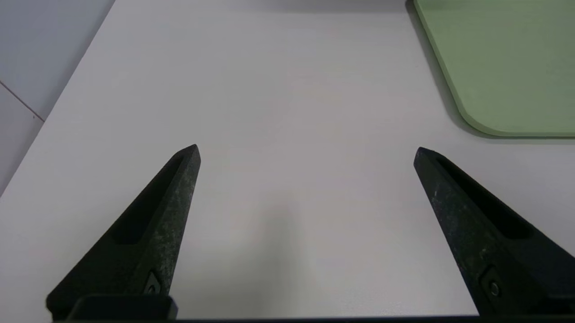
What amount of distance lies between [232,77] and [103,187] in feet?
0.566

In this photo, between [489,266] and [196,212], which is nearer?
[489,266]

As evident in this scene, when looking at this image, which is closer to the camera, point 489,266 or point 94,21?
point 489,266

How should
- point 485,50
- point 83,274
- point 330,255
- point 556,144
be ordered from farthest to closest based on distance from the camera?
point 485,50
point 556,144
point 330,255
point 83,274

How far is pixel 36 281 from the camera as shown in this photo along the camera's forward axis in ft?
0.691

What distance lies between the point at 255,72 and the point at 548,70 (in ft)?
1.099

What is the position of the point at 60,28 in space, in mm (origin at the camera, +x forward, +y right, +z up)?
(322, -255, 152)

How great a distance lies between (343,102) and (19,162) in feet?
1.057

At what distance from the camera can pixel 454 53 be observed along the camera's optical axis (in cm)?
34.5

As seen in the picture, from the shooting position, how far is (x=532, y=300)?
0.214 ft

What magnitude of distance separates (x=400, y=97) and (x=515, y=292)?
26.9cm

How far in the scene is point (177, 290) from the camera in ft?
0.680

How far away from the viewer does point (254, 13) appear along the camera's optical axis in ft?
1.310

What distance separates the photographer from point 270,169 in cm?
26.2

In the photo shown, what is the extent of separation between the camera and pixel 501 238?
0.248ft

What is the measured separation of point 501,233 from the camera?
83 millimetres

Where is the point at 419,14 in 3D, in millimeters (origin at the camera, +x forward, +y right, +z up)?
(384, 178, 200)

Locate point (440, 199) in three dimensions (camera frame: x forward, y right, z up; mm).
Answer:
(105, 56, -13)

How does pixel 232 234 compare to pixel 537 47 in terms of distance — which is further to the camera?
pixel 537 47

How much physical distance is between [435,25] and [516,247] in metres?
0.389

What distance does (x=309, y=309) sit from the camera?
0.657 ft

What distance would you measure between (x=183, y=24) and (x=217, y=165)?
23.6cm

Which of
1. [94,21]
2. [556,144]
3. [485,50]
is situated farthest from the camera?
[94,21]
